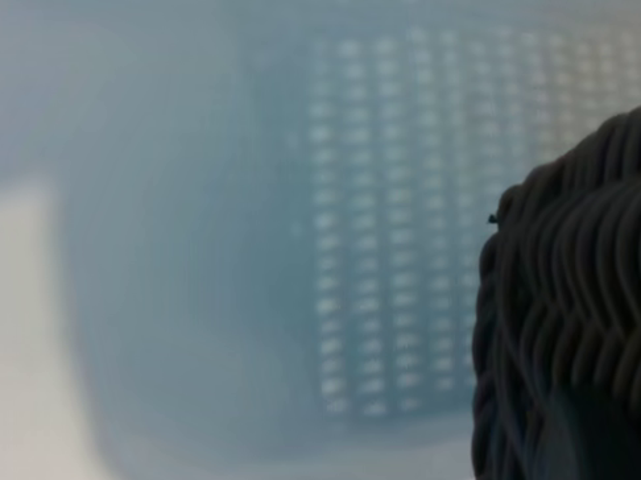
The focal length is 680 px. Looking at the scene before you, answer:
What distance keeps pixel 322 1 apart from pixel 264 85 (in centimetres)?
2.5

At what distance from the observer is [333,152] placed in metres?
0.17

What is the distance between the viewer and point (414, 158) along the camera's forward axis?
175 millimetres

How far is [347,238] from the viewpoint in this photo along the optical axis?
17.0cm

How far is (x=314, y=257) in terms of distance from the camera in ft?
0.55

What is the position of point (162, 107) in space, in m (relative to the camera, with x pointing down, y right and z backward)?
(-0.030, -0.036, -0.156)

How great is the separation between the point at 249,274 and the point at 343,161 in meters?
0.04

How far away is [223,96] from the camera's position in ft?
0.52

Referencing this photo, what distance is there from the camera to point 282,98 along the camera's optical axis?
6.43 inches

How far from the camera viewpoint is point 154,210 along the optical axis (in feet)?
0.51

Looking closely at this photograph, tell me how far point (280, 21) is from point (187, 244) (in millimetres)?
57

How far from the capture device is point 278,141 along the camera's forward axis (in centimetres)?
16.4

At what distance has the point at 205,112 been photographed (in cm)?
15.9

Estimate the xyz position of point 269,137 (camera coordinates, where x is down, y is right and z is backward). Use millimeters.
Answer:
(-25, -12, -163)

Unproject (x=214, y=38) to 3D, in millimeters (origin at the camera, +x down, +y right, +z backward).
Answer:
(-47, -25, -158)
